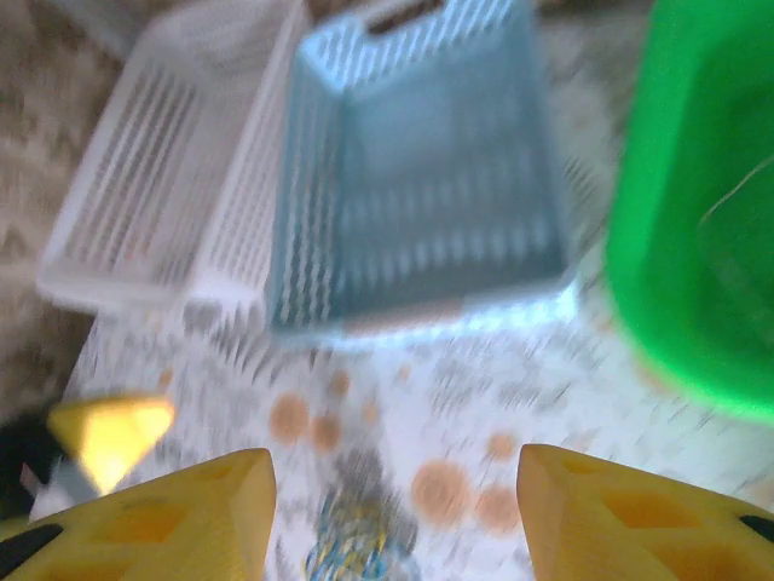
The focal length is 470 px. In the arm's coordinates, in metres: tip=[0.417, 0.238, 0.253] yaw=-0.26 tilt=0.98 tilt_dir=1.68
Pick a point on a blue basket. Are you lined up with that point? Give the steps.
Blue basket: at (420, 226)
Where the gripper would land if lowered vertically: (580, 498)
Error right in the image ≈ -0.088 m
Error up in the image ≈ 0.211 m
Image right, in the arm's axes = (cos(yaw), sin(yaw)) = (cos(-0.26), sin(-0.26)) = (0.966, -0.257)
Image up, in the arm's axes = (-sin(yaw), cos(yaw)) = (0.257, 0.966)
Move = error right × image right + error up × image up = -0.088 × (0.966, -0.257) + 0.211 × (0.257, 0.966) = (-0.031, 0.226) m
Target = tip + move = (0.417, 0.238) + (-0.031, 0.226) = (0.386, 0.464) m
Distance to move = √((-0.031)² + 0.226²) = 0.228 m
Lined up (within 0.02 m)? 0.228 ≥ 0.02, so no
